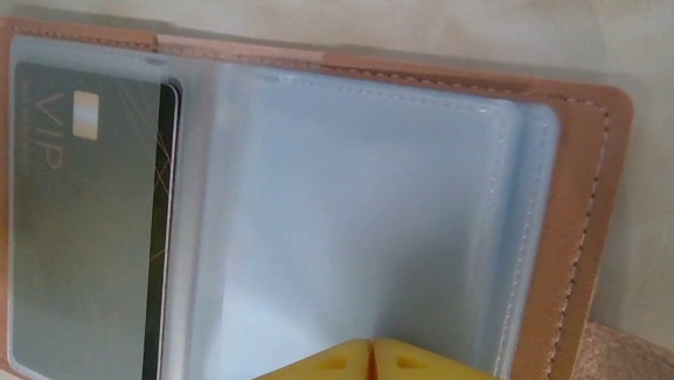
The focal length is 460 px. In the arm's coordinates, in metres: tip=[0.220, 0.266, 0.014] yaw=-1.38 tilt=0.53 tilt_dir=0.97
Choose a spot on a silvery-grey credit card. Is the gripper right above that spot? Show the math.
Silvery-grey credit card: pixel (95, 136)
Going straight down, the gripper lands at: (386, 350)
Error right in the picture ≈ -0.067 m
Error up in the picture ≈ 0.047 m
Picture right, in the arm's axes = (cos(yaw), sin(yaw)) = (cos(-1.38), sin(-1.38)) = (0.190, -0.982)
Picture up, in the arm's axes = (-sin(yaw), cos(yaw)) = (0.982, 0.190)
Move = error right * picture right + error up * picture up = -0.067 * (0.190, -0.982) + 0.047 * (0.982, 0.190) = (0.033, 0.075) m
New position = tip + move = (0.220, 0.266) + (0.033, 0.075) = (0.253, 0.341) m
Length of the move = sqrt(0.033^2 + 0.075^2) = 0.082 m
Lined up (within 0.02 m)? 0.082 >= 0.02, so no
